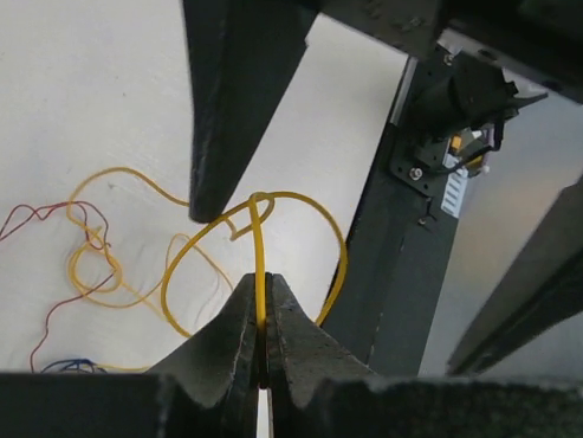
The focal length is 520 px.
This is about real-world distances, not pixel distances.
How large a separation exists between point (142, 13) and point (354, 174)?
0.264 meters

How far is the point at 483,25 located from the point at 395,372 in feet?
1.555

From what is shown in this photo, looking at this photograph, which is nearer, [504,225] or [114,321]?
[114,321]

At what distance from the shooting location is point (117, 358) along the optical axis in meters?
0.411

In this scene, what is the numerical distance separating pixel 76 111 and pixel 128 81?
0.182 ft

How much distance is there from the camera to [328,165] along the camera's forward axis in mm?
542

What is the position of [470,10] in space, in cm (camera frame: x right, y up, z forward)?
(4.0, 4.7, 11.6)

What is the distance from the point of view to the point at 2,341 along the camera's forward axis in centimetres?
37.4

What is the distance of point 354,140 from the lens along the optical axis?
563 mm

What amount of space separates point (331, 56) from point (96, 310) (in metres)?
0.361

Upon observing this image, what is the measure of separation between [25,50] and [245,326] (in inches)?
16.25

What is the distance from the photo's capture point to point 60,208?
0.409 m

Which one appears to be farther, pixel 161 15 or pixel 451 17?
pixel 161 15

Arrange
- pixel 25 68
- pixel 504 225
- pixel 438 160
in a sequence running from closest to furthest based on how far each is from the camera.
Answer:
pixel 25 68 → pixel 438 160 → pixel 504 225

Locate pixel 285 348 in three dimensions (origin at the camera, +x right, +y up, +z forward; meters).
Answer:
(-0.001, -0.022, 0.089)

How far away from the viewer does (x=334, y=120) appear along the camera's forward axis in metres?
0.555

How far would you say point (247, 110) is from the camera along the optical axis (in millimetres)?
135

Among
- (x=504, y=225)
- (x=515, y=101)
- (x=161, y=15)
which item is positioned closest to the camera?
(x=161, y=15)

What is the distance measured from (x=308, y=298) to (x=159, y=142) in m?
0.205

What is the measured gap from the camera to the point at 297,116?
1.749ft

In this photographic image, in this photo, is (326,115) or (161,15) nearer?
(161,15)

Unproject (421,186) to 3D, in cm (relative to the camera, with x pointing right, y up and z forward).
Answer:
(14.8, 3.7, 59.5)

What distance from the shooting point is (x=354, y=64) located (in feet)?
1.907
